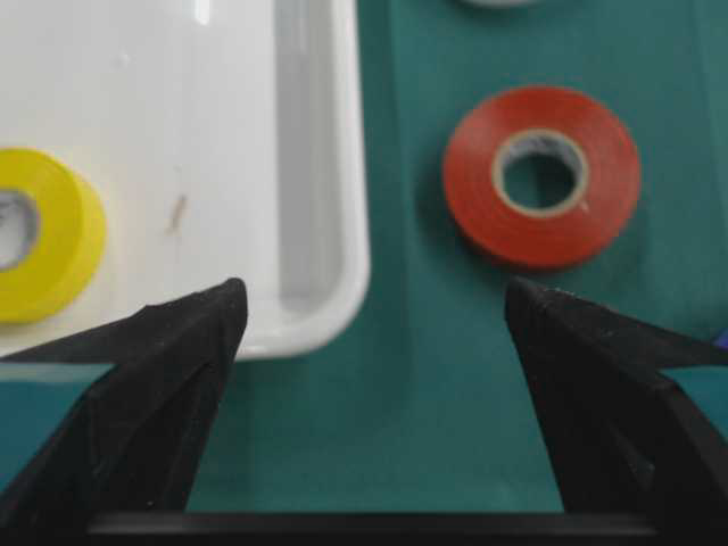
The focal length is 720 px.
> How far back from the lens is point <484, 334> (centimetres)?
28.4
> Depth estimate for point <567, 441>, please. Measure in centimetres.
13.1
> Along the viewing direction, how far away is point <104, 270> (centimetres)?
30.7
